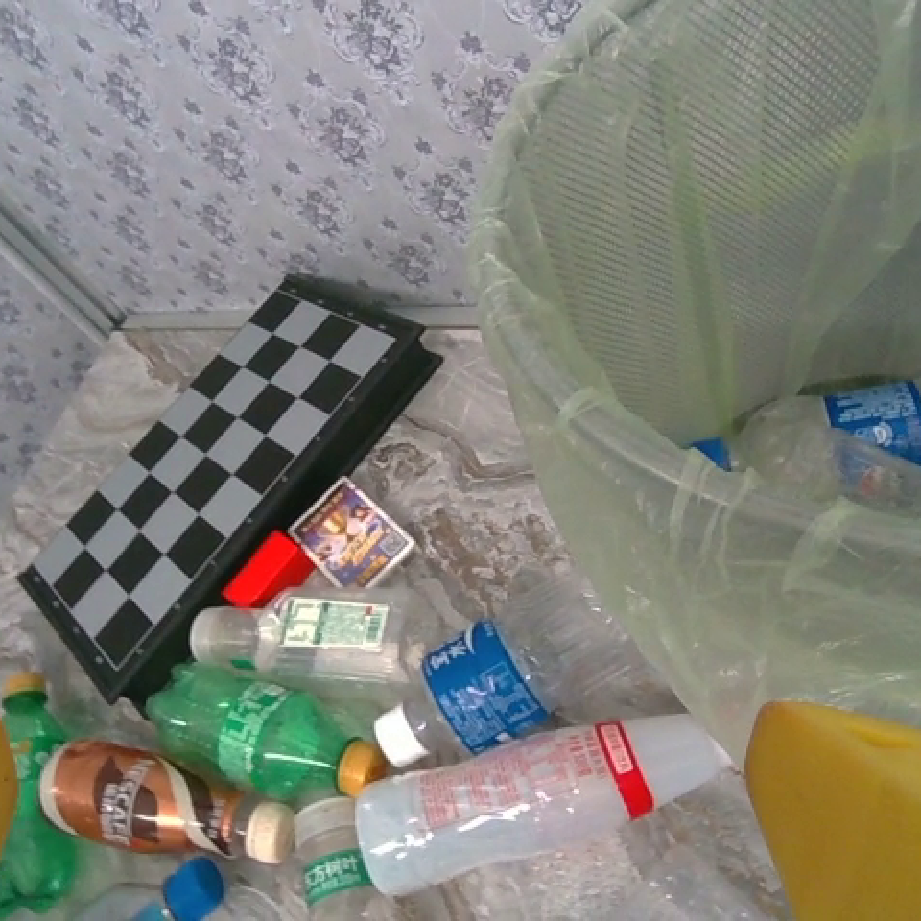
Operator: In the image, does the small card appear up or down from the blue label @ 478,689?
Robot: up
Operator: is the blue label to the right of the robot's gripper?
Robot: yep
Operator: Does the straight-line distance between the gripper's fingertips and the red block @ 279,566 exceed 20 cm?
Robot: yep
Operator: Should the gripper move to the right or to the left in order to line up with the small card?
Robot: left
